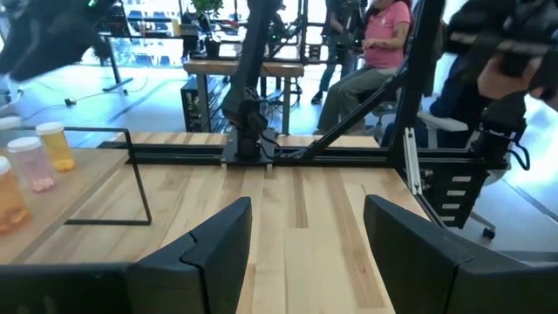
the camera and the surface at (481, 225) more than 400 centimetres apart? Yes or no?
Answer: no
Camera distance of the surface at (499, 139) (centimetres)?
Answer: 67.5
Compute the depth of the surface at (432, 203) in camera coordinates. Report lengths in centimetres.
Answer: 74.6
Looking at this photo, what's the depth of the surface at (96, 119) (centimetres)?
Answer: 293.1
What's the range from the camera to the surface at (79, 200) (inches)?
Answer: 12.8
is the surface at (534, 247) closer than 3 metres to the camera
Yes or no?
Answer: yes
